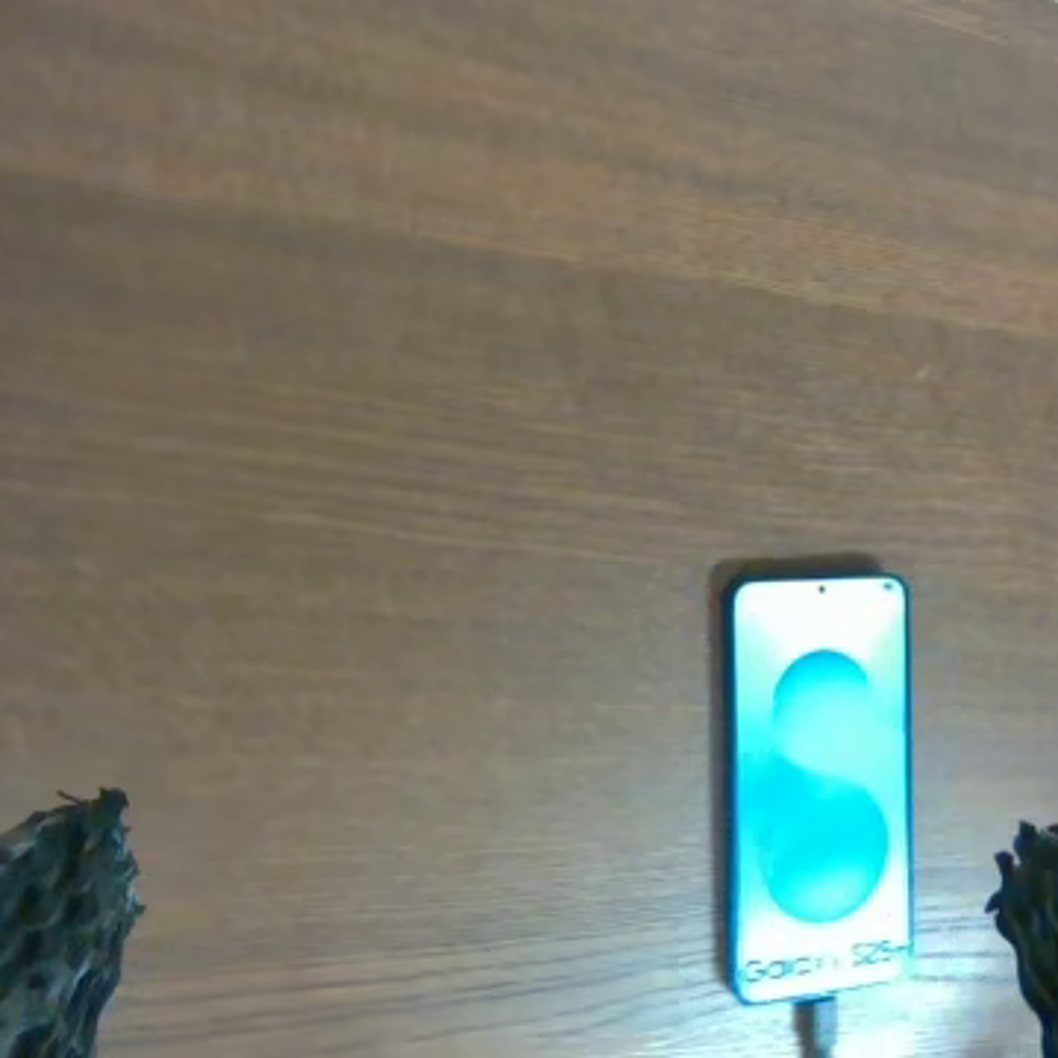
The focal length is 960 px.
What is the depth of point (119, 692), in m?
0.30
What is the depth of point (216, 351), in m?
0.31
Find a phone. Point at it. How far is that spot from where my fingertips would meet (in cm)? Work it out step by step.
Where the fingertips would meet: pixel (577, 869), depth ≈ 9.5 cm
Phone: pixel (824, 627), depth ≈ 35.8 cm
Forward = object depth - fingertip depth = 35.8 - 9.5 = 26.3 cm
Right of the fingertips ≈ 9.0 cm
Down from the fingertips ≈ 0.2 cm
Total distance = √(forward² + right² + down²) = √(26.3² + 9.0² + 0.2²) = 27.8 cm
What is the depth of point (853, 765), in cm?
36.1
